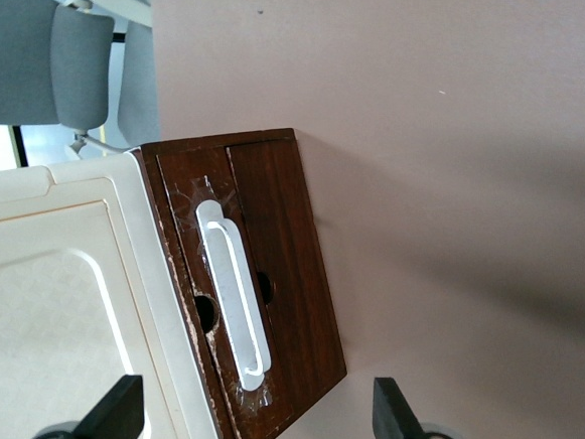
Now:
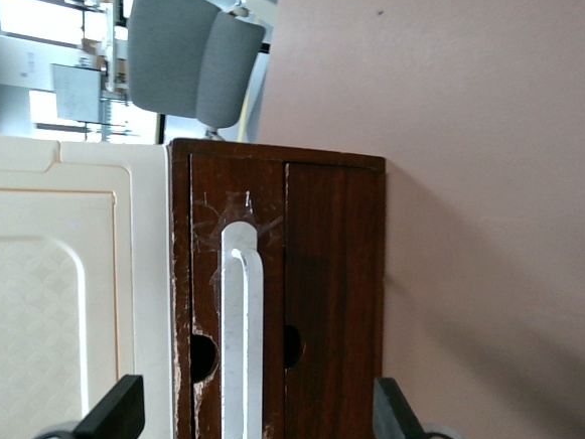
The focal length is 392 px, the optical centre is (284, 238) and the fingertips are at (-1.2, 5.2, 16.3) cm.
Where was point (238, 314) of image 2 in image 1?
[225, 271]
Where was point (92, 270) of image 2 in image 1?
[105, 266]
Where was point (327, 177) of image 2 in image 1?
[258, 152]
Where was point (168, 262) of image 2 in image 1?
[160, 245]
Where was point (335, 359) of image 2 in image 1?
[297, 289]
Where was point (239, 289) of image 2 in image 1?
[222, 251]
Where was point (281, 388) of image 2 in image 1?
[267, 320]
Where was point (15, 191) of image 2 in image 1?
[26, 217]
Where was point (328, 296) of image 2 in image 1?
[281, 242]
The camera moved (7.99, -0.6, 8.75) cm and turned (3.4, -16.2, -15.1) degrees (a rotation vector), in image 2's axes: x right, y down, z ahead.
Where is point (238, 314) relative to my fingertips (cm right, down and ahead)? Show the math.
Same point in image 1: (225, 271)
Lens distortion: small
Corrected for the turn = (225, 271) rotated by (-3.4, 16.2, 15.1) degrees = (326, 292)
Parallax in x = 326 - 238 = 88 px
Pixels from centre = 326 - 284 = 42 px
Depth = (focal length * move right - pixels from centre * move ahead) / parallax = (392 * 7.99 - 42 * 8.75) / 88 = (3132.08 - 367.5) / 88 = 2764.58 / 88 = 31.4 cm
Right of the camera = (x - centre x) * depth / focal length = (238 - 284) * 31.4 / 392 = -3.7 cm
Down from the camera = (y - centre y) * depth / focal length = (314 - 238) * 31.4 / 392 = 6.1 cm
Offset = (right, down, depth) - fingertips = (-3.7, 6.1, 31.4) - (-1.2, 5.2, 16.3) = (-2.5, 0.9, 15.1) cm
Is that point where the fingertips would close? no
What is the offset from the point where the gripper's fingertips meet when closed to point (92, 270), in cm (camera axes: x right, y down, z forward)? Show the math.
Same point in image 1: (105, 266)
Lens distortion: small
Corrected for the turn = (105, 266) rotated by (-3.4, 16.2, 15.1) degrees = (221, 256)
Parallax in x = 221 - 92 = 129 px
Pixels from centre = 221 - 284 = -63 px
Depth = (focal length * move right - pixels from centre * move ahead) / parallax = (392 * 7.99 - (-63) * 8.75) / 129 = (3132.08 - (-551.25)) / 129 = 3683.33 / 129 = 28.6 cm
Right of the camera = (x - centre x) * depth / focal length = (92 - 284) * 28.6 / 392 = -14.0 cm
Down from the camera = (y - centre y) * depth / focal length = (270 - 238) * 28.6 / 392 = 2.3 cm
Offset = (right, down, depth) - fingertips = (-14.0, 2.3, 28.6) - (-1.2, 5.2, 16.3) = (-12.8, -2.9, 12.3) cm
Is that point where the fingertips would close? no
